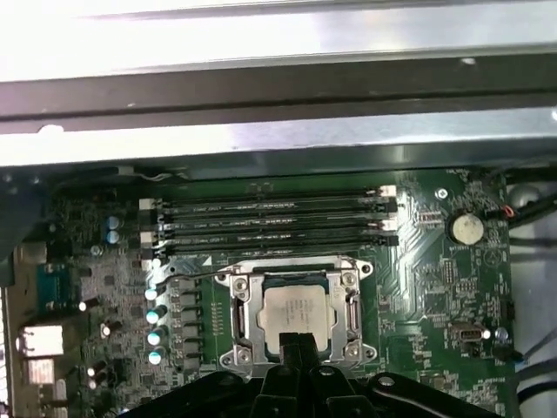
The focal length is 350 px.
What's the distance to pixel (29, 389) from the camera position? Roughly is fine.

20 cm

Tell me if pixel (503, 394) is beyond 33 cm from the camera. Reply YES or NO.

NO

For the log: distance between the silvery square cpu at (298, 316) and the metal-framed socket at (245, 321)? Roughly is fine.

3 cm

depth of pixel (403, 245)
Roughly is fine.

23 cm

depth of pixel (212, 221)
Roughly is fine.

22 cm

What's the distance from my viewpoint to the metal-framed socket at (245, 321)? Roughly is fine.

22 cm

